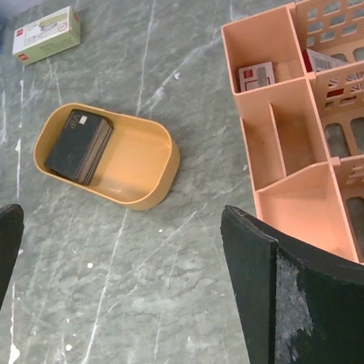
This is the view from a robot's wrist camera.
the cards at pixel <80, 144> length estimate: 3.5 in.
the cards at pixel <80, 144> width: 2.5 in.
